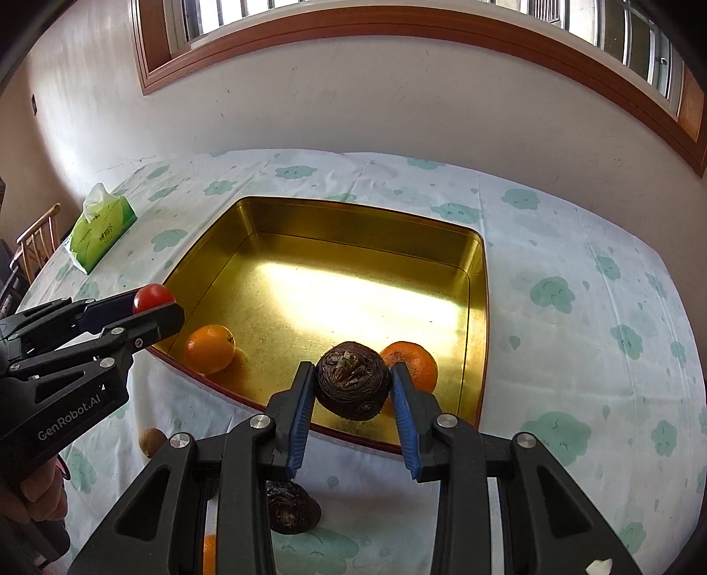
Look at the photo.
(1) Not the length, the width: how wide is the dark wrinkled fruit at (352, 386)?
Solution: 3.3 cm.
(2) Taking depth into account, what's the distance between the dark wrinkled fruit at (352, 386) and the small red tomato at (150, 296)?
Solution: 12.5 cm.
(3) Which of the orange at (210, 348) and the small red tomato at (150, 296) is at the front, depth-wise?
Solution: The small red tomato.
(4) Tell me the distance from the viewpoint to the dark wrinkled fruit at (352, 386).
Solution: 10.6 cm.
